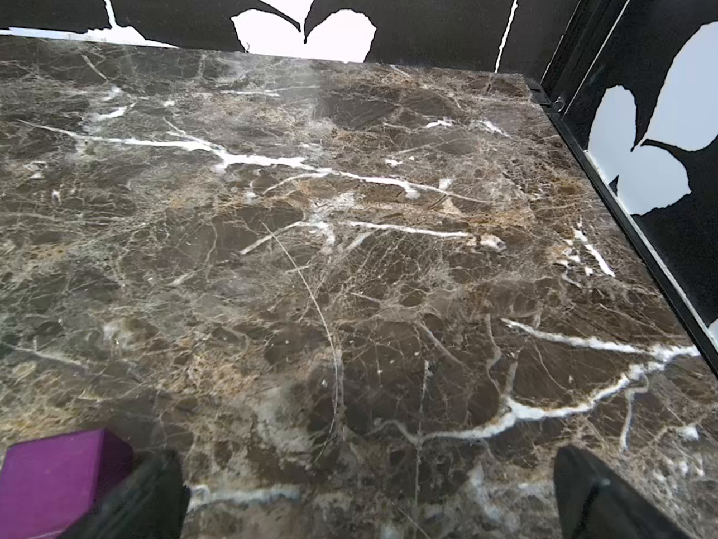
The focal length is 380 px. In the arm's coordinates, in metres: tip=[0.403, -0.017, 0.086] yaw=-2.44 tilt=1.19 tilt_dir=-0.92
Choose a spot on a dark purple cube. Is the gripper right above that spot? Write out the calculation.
Dark purple cube: at (58, 473)
Where the gripper would land: (346, 516)
Offset right in the picture ~ -0.097 m
Offset up in the picture ~ 0.003 m
Picture right, in the arm's axes = (cos(yaw), sin(yaw)) = (cos(-2.44), sin(-2.44)) = (-0.764, -0.645)
Picture up, in the arm's axes = (-sin(yaw), cos(yaw)) = (0.645, -0.764)
Move = offset right * picture right + offset up * picture up = -0.097 * (-0.764, -0.645) + 0.003 * (0.645, -0.764) = (0.076, 0.060) m
New position = tip + move = (0.403, -0.017) + (0.076, 0.060) = (0.479, 0.043) m
Distance to move = sqrt(0.076**2 + 0.060**2) = 0.097 m
Lined up (within 0.02 m)? 0.097 >= 0.02, so no
